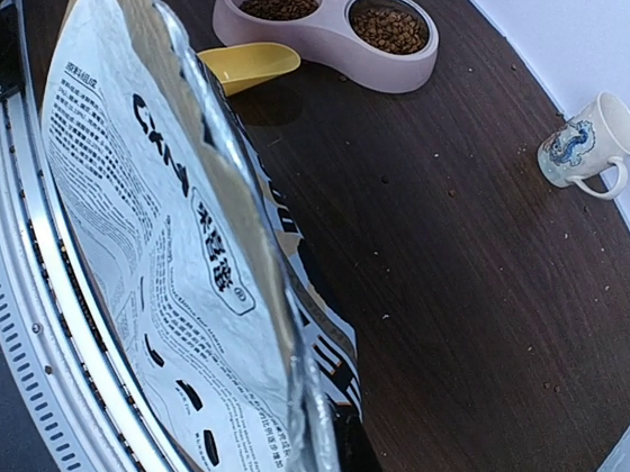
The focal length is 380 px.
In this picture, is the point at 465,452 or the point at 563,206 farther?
the point at 563,206

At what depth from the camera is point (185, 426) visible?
0.551 ft

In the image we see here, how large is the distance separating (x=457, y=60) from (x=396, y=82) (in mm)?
145

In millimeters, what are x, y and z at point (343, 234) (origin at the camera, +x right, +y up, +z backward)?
(30, 2, -395)

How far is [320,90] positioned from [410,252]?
0.219m

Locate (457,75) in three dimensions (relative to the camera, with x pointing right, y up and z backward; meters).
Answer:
(0.205, 0.231, -0.492)

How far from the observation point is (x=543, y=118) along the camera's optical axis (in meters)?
0.507

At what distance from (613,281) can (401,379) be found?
383 millimetres

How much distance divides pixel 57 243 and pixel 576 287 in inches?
25.10

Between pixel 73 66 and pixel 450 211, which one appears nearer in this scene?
pixel 73 66

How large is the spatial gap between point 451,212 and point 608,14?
0.408m

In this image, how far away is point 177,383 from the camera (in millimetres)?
164

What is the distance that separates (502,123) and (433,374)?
35.7 cm

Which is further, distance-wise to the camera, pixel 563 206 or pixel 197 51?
pixel 563 206

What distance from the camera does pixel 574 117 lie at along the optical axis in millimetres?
400

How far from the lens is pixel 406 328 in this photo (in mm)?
380

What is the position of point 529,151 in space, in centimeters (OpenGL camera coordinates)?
(30.8, 12.1, -48.1)

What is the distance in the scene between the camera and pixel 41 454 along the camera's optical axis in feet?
0.899

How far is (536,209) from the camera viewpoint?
45.4 cm

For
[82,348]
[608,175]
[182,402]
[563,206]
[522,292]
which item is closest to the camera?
[182,402]

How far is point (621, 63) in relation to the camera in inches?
15.81

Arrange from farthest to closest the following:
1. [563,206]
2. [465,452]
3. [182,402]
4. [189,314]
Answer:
[563,206] > [465,452] > [182,402] > [189,314]

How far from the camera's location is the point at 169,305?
5.80 inches
